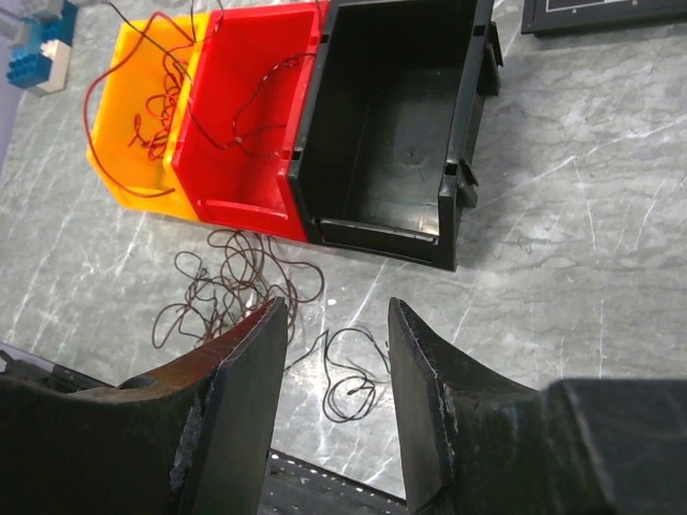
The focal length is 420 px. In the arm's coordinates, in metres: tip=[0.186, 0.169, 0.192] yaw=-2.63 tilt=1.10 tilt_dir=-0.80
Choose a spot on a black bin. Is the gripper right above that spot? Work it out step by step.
Black bin: at (382, 179)
Going straight down, the gripper lands at: (458, 317)
Gap right in the picture ≈ -0.057 m
Gap up in the picture ≈ 0.115 m
Picture right, in the arm's axes = (cos(yaw), sin(yaw)) = (cos(-2.63), sin(-2.63)) = (-0.872, -0.490)
Picture up, in the arm's axes = (-sin(yaw), cos(yaw)) = (0.490, -0.872)
Move = gap right · picture right + gap up · picture up = -0.057 · (-0.872, -0.490) + 0.115 · (0.490, -0.872) = (0.106, -0.072) m
Goal = tip + move = (0.186, 0.169) + (0.106, -0.072) = (0.292, 0.097) m
Length of the move = √(0.106² + (-0.072)²) = 0.128 m
Lined up (within 0.02 m)? 0.128 ≥ 0.02, so no
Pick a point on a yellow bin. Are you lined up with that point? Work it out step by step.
Yellow bin: at (134, 83)
Going straight down, the gripper lands at: (458, 317)
Gap right in the picture ≈ -0.301 m
Gap up in the picture ≈ 0.236 m
Picture right, in the arm's axes = (cos(yaw), sin(yaw)) = (cos(-2.63), sin(-2.63)) = (-0.872, -0.490)
Picture up, in the arm's axes = (-sin(yaw), cos(yaw)) = (0.490, -0.872)
Move = gap right · picture right + gap up · picture up = -0.301 · (-0.872, -0.490) + 0.236 · (0.490, -0.872) = (0.378, -0.058) m
Goal = tip + move = (0.186, 0.169) + (0.378, -0.058) = (0.564, 0.111) m
Length of the move = √(0.378² + (-0.058)²) = 0.382 m
Lined up (within 0.02 m)? 0.382 ≥ 0.02, so no
